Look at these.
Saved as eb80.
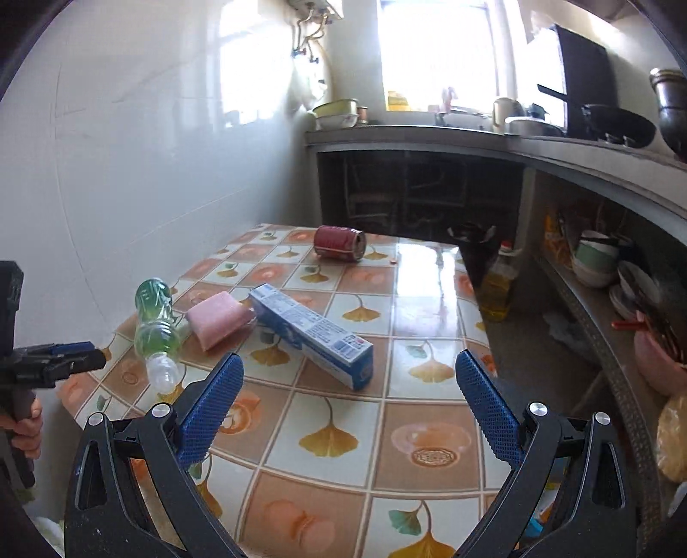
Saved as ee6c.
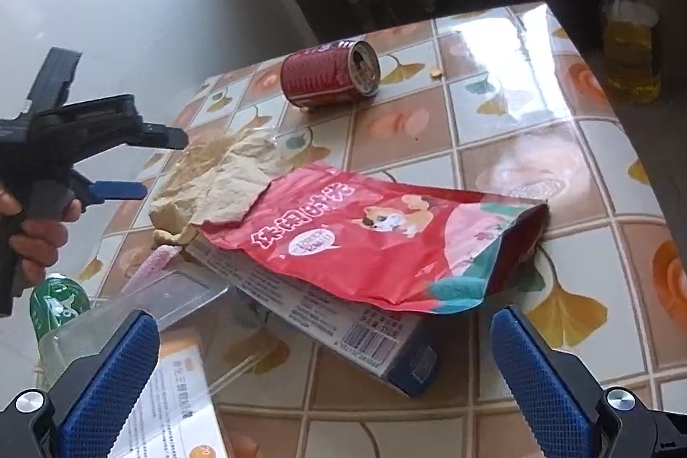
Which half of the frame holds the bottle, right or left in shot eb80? left
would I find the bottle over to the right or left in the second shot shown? right
